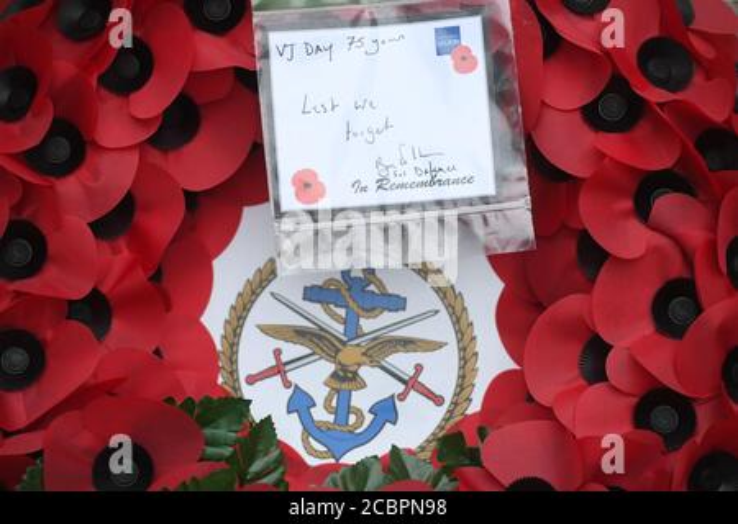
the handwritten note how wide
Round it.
About 9 cm.
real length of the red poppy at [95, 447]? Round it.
About 7 cm.
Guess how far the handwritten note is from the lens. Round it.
About 83 cm.
